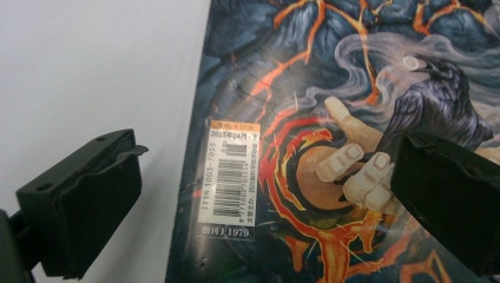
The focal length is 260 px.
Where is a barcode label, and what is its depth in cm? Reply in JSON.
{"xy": [231, 176], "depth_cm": 9.5}
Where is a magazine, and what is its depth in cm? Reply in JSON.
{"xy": [330, 142], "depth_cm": 9.9}
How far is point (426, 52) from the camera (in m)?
0.12
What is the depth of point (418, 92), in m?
0.11
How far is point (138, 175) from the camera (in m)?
0.08
